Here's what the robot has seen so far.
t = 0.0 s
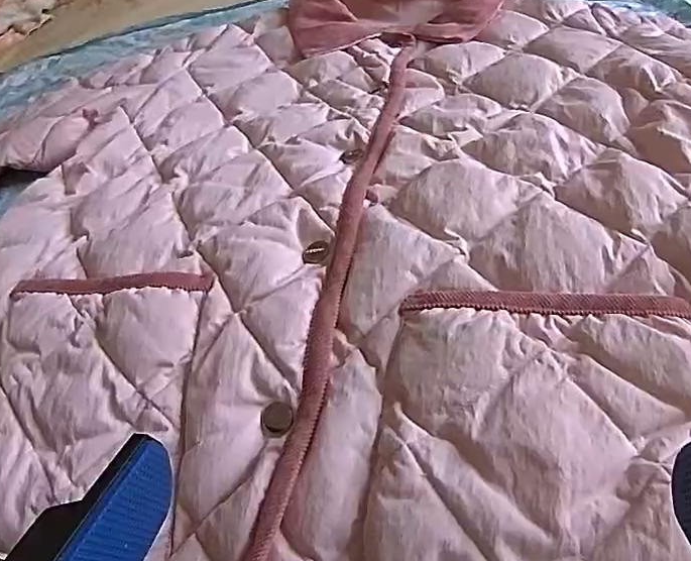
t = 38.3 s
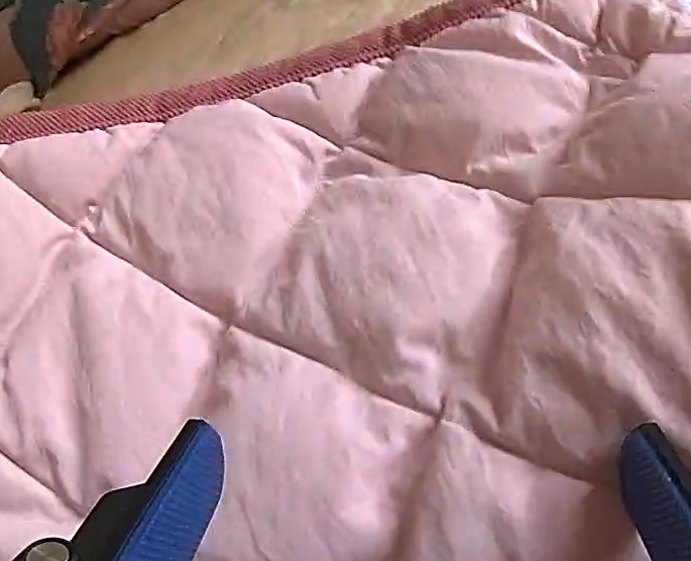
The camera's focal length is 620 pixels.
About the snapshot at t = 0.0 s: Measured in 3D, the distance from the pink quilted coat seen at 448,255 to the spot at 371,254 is 4 cm.
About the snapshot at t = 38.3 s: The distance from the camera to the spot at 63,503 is 15 cm.
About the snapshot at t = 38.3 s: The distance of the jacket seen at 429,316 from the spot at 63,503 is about 11 cm.
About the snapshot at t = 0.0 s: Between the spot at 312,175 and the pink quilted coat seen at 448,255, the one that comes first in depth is the pink quilted coat seen at 448,255.
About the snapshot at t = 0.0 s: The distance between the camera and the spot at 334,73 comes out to 51 cm.
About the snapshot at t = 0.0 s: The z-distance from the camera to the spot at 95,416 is 28 cm.
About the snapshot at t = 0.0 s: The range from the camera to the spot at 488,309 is 28 cm.
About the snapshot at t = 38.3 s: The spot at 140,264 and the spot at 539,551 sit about 14 cm from each other.
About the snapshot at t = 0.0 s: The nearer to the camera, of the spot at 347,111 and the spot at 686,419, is the spot at 686,419.
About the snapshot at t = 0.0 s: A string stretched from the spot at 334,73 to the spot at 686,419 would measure 41 cm.
